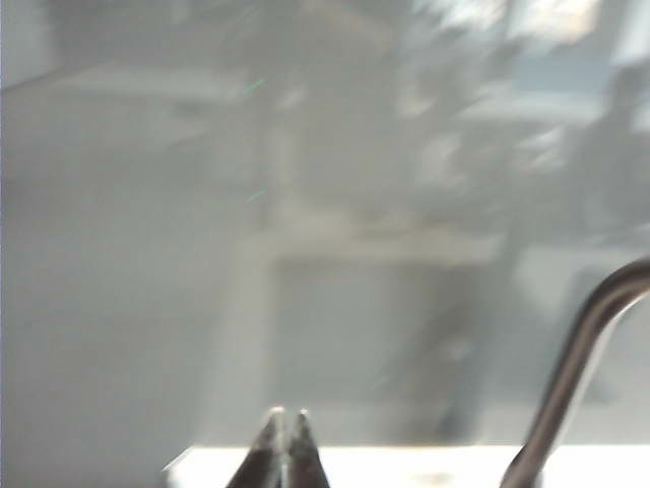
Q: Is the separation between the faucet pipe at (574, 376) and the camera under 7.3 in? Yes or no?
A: No.
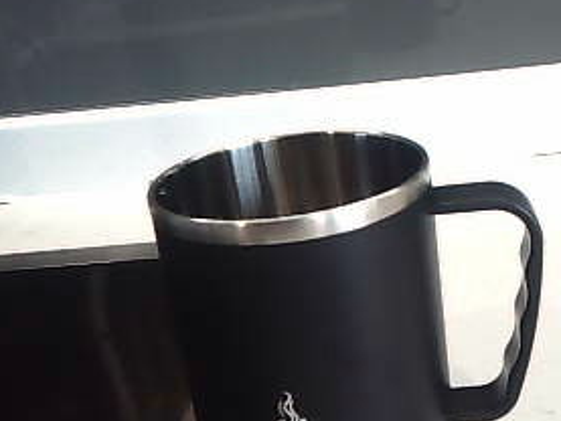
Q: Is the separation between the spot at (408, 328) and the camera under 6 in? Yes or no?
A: No.
